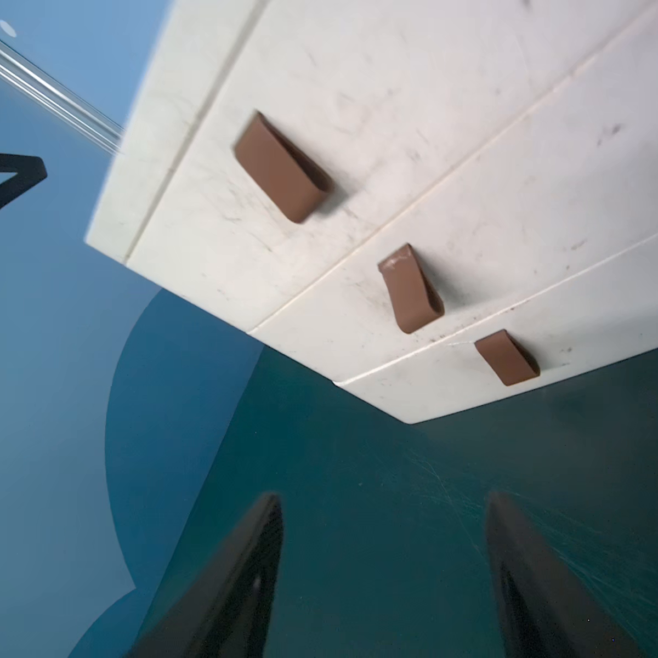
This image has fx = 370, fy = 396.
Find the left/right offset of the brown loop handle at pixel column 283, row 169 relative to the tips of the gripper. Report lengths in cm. left: 3.7cm
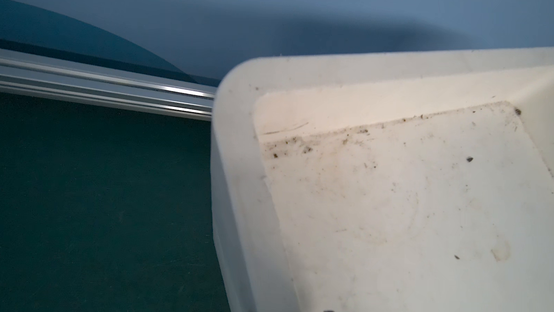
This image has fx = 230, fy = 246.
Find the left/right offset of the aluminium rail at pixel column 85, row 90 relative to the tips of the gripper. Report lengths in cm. left: 22.8cm
